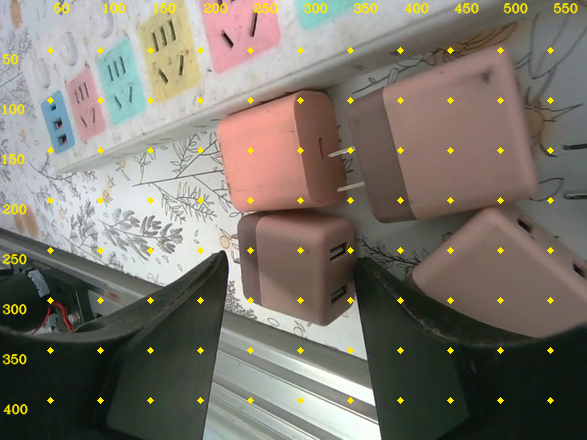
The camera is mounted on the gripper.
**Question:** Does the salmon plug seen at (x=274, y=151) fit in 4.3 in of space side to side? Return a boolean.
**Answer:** true

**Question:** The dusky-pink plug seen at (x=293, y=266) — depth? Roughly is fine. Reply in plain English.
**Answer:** Its depth is about 5 in.

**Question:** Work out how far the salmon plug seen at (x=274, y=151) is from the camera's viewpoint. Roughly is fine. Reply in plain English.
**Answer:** Estimated at 5 in.

